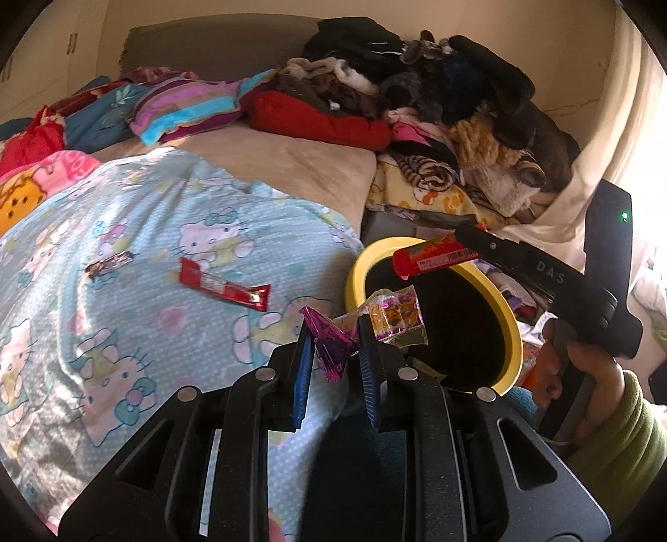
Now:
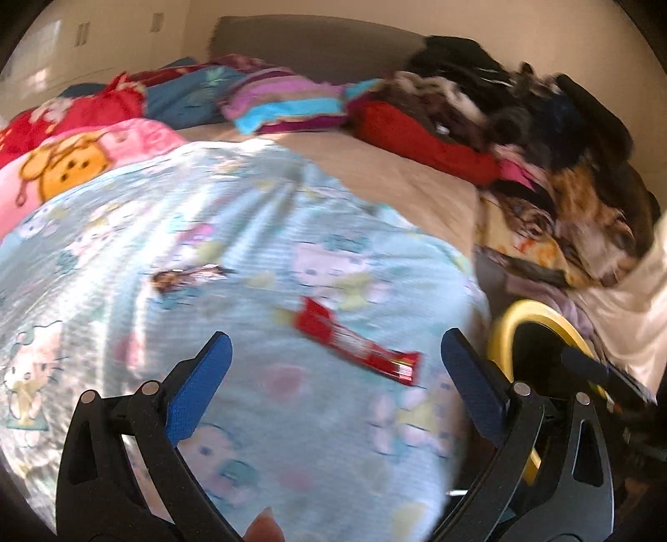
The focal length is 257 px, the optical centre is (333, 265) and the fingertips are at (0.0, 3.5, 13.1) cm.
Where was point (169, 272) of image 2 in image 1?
[96, 263]
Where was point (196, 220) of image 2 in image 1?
[112, 224]
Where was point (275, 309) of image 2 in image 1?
[166, 273]
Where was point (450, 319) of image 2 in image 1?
[309, 260]
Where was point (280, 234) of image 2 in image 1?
[172, 221]
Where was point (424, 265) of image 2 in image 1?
[286, 222]
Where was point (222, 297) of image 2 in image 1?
[132, 272]
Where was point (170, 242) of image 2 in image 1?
[95, 244]
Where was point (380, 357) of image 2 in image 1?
[235, 290]
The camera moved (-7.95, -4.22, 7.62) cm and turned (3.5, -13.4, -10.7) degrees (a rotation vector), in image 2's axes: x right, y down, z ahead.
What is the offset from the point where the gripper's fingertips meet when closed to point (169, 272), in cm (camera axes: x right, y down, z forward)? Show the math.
In image 1: (96, 263)
Lens distortion: too large to triangulate
Estimated depth ≈ 20.2 cm
Right of the camera ≈ -15.1 cm
Down from the camera ≈ 0.7 cm
Offset = (right, down, depth) - fingertips = (-15.1, 0.7, 20.2) - (0.0, 3.5, 13.1) = (-15.1, -2.8, 7.1) cm
Is that point where the fingertips would close? no
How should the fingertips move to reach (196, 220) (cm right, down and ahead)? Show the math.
In image 1: (112, 224)
Lens distortion: too large to triangulate
Estimated depth ≈ 26.5 cm
Right of the camera ≈ -15.8 cm
Down from the camera ≈ -5.2 cm
Offset = (right, down, depth) - fingertips = (-15.8, -5.2, 26.5) - (0.0, 3.5, 13.1) = (-15.8, -8.7, 13.4) cm
Is that point where the fingertips would close? no
